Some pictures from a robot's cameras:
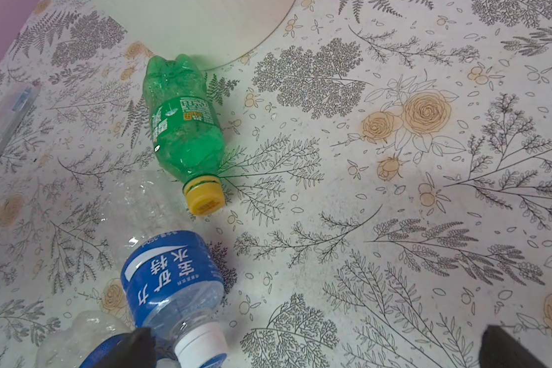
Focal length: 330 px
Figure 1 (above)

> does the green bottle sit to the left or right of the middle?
left
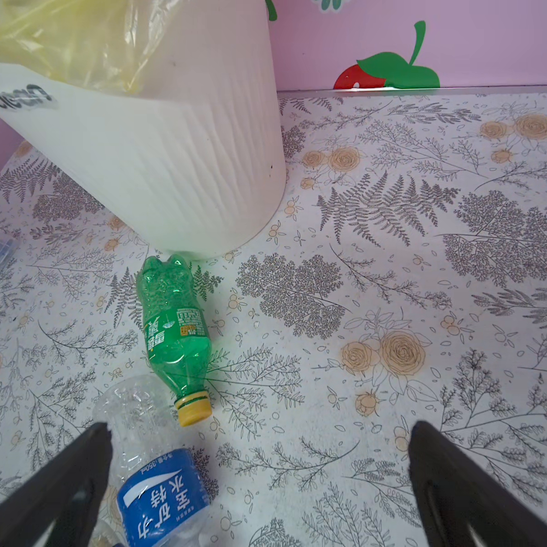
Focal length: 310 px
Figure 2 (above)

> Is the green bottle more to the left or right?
left
